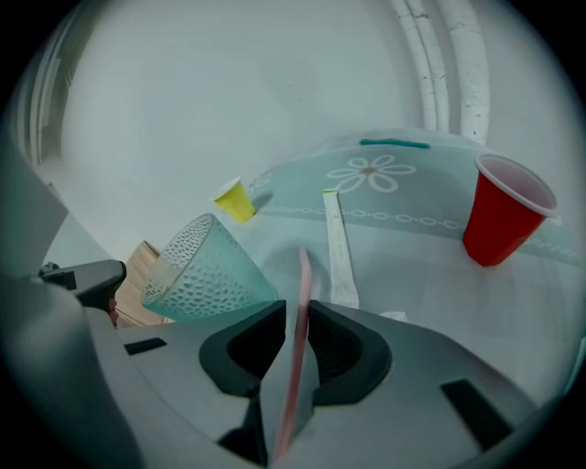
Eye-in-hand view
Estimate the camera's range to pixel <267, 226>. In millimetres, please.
232 mm
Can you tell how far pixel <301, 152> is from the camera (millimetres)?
501 mm
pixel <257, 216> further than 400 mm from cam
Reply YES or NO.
NO
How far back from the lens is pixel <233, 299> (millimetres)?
97 mm
